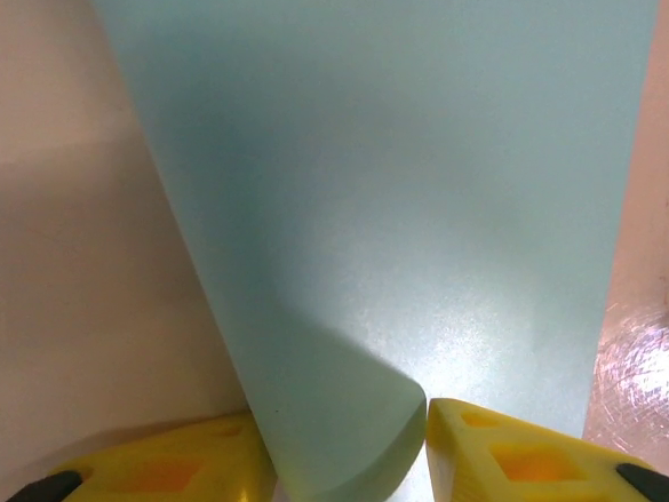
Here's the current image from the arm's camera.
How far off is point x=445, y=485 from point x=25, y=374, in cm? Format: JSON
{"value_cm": 7.2}
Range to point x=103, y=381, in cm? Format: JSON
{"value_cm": 7.3}
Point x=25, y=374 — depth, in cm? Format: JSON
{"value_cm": 6.7}
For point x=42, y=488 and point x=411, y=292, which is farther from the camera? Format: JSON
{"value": "point x=411, y=292"}
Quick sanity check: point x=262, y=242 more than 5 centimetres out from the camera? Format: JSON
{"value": true}
